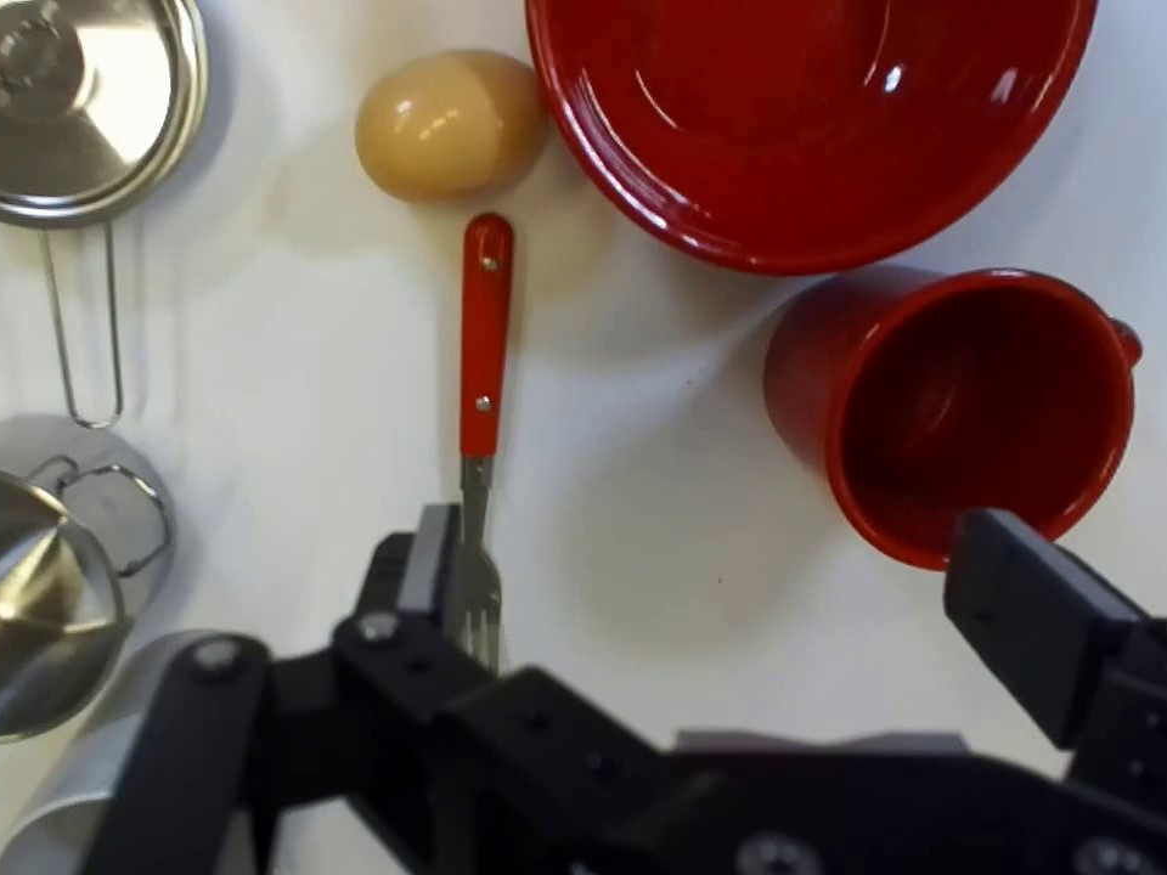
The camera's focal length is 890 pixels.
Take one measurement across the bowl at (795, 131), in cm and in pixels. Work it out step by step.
Real size ~ 14.0 cm
Edges: (563, 137), (1038, 137)
Apparent size = 1038 - 563 = 475 px
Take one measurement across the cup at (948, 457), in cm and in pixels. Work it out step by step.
Real size ~ 8.5 cm
Edges: (944, 567), (956, 276)
Apparent size = sqrt((956 - 944)**2 + (567 - 276)**2) = 291 px
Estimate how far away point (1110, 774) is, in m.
0.085
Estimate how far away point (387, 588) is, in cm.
12.9
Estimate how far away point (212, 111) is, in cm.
30.5
